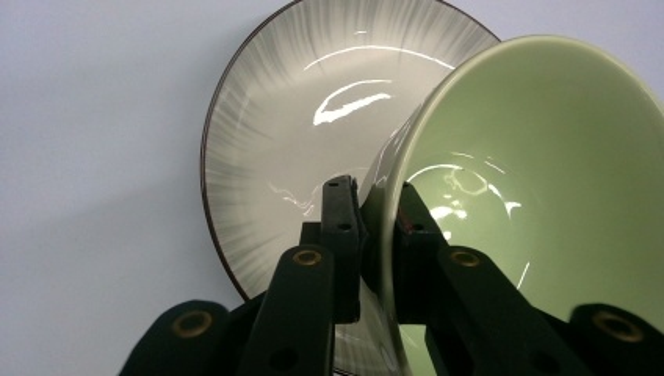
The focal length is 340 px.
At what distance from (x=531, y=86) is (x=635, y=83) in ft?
0.106

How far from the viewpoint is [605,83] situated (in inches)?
4.90

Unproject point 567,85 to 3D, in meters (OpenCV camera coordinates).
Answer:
(0.093, -0.041, 0.133)

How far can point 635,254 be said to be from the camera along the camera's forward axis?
0.510 ft

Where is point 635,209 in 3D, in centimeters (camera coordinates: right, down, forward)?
(13.8, 0.9, 15.4)

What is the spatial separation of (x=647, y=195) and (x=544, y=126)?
51 millimetres

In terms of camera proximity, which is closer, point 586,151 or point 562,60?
point 562,60

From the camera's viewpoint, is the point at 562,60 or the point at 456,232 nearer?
the point at 562,60

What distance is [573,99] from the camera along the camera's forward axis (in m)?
0.140

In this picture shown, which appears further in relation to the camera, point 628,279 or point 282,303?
point 628,279

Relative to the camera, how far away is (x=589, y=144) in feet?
0.521

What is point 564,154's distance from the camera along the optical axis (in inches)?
6.58

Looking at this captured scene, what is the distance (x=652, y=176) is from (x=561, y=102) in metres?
0.048

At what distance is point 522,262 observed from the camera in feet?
0.608

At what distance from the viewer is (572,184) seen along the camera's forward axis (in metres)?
0.171

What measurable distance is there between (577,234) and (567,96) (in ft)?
0.249

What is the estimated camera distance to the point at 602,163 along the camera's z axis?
16.0cm

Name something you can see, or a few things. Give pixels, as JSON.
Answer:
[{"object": "plate", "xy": [267, 124]}]
